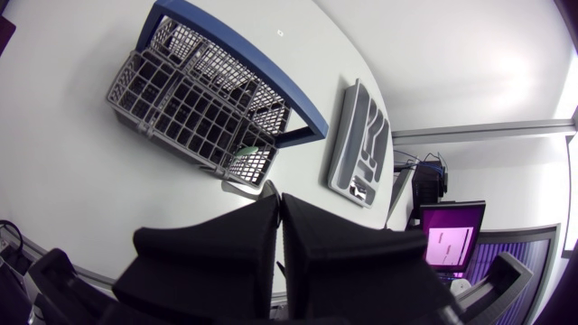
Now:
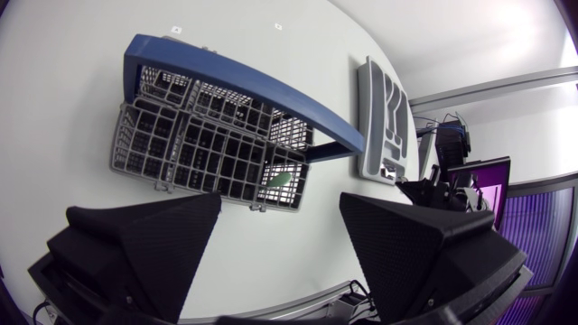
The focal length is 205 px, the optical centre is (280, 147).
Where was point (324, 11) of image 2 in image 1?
[327, 30]
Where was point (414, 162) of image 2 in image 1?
[387, 190]
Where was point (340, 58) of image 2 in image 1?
[332, 76]
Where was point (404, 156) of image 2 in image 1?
[376, 180]
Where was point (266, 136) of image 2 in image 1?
[244, 112]
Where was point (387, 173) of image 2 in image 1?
[357, 193]
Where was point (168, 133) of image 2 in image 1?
[162, 85]
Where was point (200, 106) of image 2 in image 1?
[194, 71]
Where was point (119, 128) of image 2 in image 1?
[123, 70]
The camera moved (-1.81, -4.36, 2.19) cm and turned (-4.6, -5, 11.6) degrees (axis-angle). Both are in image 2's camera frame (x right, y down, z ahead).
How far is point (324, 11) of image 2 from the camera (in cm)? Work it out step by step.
Match in image 1: (327, 30)
Lens distortion: too large to triangulate
Depth by eye ≈ 54.0 cm
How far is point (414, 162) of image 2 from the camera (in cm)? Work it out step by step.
Match in image 1: (387, 190)
Lens distortion: too large to triangulate
Depth by eye ≈ 78.4 cm
